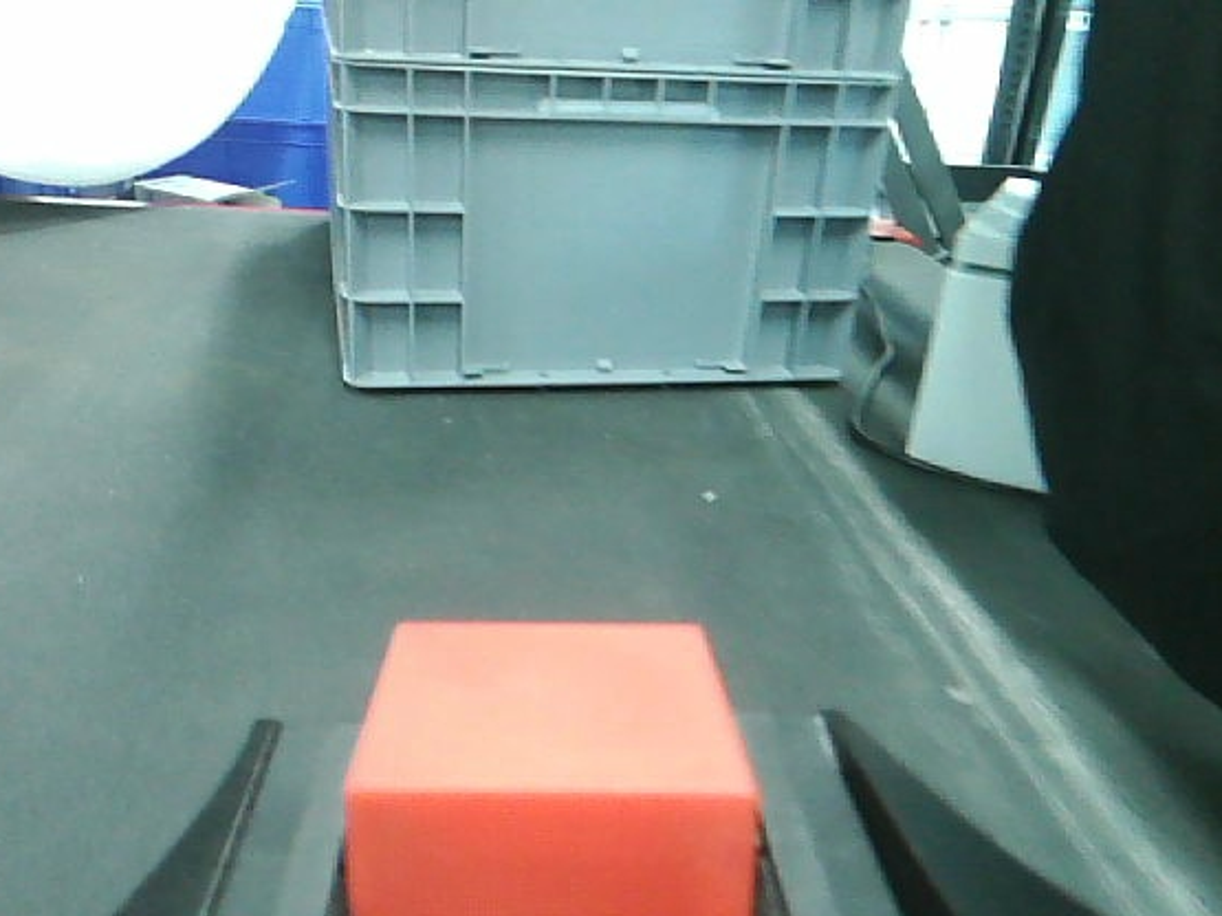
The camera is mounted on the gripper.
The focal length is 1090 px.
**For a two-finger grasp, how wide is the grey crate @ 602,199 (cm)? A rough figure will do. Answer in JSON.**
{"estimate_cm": 22}

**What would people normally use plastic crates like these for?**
They are normally used for storing and carrying things.

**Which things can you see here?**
Red block, dark gripper fingers, grey plastic crates, dark surface, rounded white object, pale tapered object

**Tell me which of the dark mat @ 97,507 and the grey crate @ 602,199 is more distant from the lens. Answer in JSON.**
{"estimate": "grey crate"}

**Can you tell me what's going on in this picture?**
A red block sits between two dark gripper fingers on a dark surface, with stacked grey plastic crates standing behind it.

